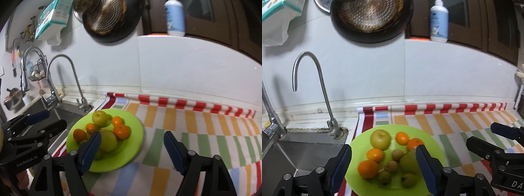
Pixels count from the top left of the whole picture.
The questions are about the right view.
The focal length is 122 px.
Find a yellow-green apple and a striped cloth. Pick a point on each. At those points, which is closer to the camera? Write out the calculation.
Yellow-green apple: at (380, 139), depth ≈ 26.0 cm
Striped cloth: at (454, 123), depth ≈ 35.6 cm
Compare the depths: 26.0 < 35.6
Closer: yellow-green apple
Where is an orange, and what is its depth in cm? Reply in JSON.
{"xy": [368, 169], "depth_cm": 20.3}
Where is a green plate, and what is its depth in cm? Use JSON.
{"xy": [432, 149], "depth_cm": 26.0}
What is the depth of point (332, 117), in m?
0.326
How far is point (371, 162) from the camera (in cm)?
21.5
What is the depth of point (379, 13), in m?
0.219
